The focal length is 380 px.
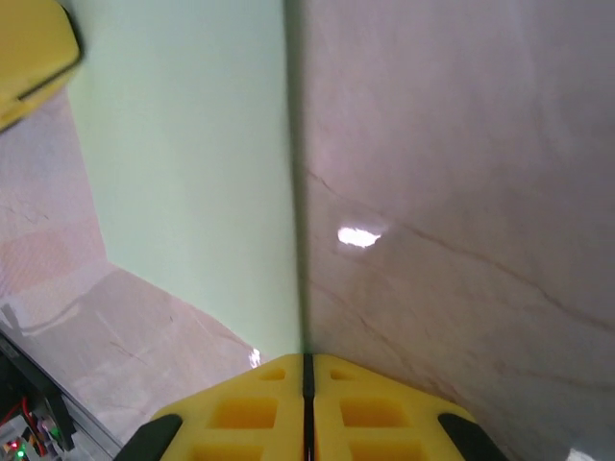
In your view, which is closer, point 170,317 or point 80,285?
point 170,317

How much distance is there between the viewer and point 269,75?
0.233 ft

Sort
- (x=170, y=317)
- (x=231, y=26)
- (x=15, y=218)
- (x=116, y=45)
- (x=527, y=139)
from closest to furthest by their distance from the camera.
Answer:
(x=527, y=139) → (x=231, y=26) → (x=116, y=45) → (x=170, y=317) → (x=15, y=218)

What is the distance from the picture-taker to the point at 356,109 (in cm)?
6.3

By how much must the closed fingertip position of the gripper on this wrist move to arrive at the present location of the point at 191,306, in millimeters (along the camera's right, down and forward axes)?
(-37, -11, 28)

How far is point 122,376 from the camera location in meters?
0.19

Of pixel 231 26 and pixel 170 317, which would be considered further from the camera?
pixel 170 317

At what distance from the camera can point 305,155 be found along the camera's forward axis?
2.86 inches

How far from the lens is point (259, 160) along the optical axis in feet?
0.26

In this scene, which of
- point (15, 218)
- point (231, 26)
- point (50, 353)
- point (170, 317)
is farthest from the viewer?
point (50, 353)

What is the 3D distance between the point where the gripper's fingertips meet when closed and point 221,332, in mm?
35

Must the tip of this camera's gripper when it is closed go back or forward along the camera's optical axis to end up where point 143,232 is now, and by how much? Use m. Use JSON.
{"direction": "forward", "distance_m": 0.030}

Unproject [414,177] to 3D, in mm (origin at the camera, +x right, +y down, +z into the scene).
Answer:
(18, -9, 61)

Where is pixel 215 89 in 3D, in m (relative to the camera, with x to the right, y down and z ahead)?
(-0.019, -0.030, 0.081)

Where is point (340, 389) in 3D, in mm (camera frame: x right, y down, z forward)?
(7, 30, 71)

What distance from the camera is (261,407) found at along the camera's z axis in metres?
0.07

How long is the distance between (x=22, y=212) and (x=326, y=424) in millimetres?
206

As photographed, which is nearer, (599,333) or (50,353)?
(599,333)

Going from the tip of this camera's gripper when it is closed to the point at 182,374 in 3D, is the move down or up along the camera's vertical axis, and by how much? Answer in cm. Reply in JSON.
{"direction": "down", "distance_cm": 2.0}

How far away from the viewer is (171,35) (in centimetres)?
8.3

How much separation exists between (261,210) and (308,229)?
1.3cm

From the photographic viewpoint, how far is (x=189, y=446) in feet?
0.18

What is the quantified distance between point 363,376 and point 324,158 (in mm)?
43

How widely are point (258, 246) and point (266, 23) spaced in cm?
4.7

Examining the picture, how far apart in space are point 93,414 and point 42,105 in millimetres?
222

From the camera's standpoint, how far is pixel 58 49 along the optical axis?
9.8 centimetres

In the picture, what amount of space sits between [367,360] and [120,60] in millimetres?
97
